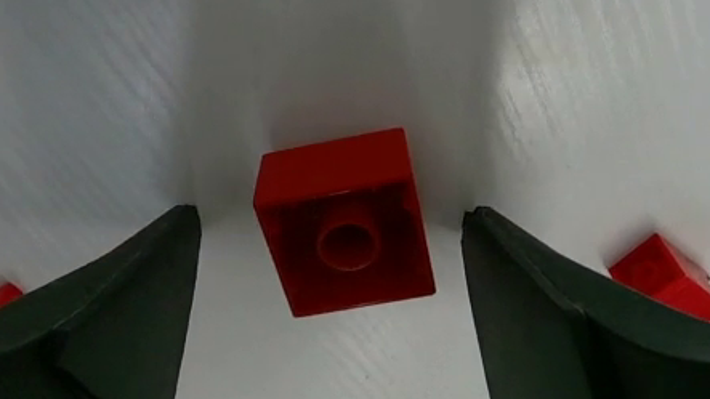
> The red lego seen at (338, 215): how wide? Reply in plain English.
In reality, the red lego seen at (338, 215) is 0.031 m wide.
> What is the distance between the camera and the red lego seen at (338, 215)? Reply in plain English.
From where the picture was taken, the red lego seen at (338, 215) is about 0.127 m away.
